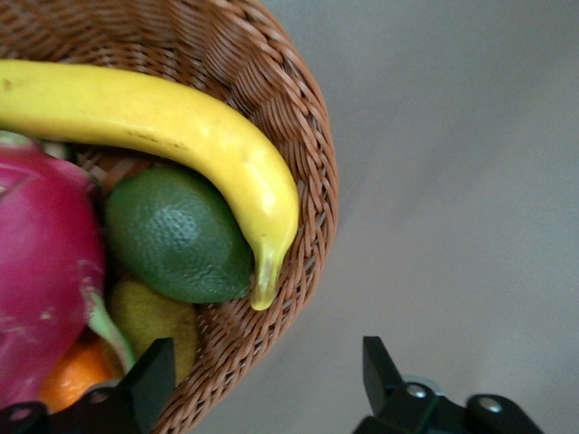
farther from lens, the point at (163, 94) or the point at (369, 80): the point at (369, 80)
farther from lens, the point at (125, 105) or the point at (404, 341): the point at (404, 341)
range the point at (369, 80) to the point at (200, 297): 17.5 cm
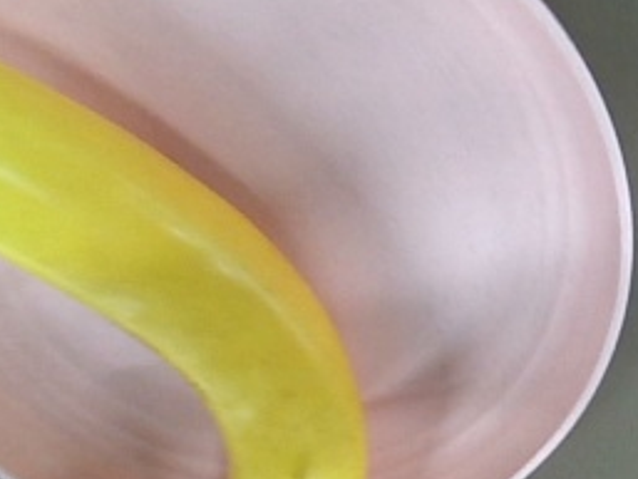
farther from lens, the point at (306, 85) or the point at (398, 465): the point at (398, 465)
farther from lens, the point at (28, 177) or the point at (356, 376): the point at (356, 376)
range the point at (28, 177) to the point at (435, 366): 12.0 cm
